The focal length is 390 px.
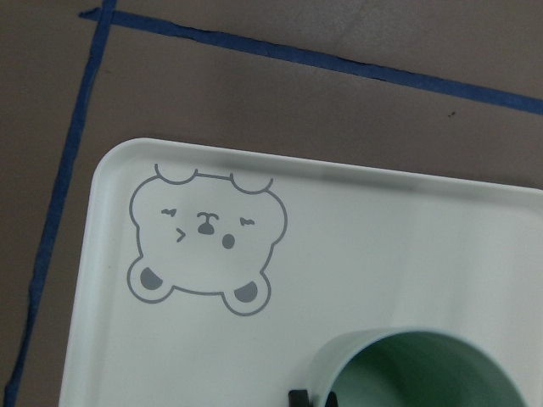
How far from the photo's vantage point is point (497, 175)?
0.842ft

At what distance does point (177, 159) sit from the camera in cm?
25.6

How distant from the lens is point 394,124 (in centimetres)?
26.0

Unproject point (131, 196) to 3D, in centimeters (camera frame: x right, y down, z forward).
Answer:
(-9.2, -0.4, 25.5)

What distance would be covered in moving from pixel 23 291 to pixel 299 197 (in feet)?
0.627

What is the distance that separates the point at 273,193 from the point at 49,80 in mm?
169

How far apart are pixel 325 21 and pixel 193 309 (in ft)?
0.690

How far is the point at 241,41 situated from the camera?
0.263m

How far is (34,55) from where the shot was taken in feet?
0.868

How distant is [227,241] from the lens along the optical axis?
0.837ft

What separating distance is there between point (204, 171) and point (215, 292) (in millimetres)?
79

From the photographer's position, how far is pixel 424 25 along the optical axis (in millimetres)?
263

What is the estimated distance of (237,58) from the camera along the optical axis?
0.863 ft

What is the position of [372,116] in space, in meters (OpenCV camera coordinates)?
(0.066, -0.057, 0.260)

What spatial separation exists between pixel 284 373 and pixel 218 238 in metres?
0.096

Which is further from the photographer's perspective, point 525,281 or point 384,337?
point 525,281

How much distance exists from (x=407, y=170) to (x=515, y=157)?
0.235 ft

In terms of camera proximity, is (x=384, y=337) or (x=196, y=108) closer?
(x=384, y=337)

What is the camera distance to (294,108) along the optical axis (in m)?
0.261

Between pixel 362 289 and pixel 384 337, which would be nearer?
pixel 384 337

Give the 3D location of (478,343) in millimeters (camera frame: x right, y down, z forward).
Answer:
(132, 90, 250)
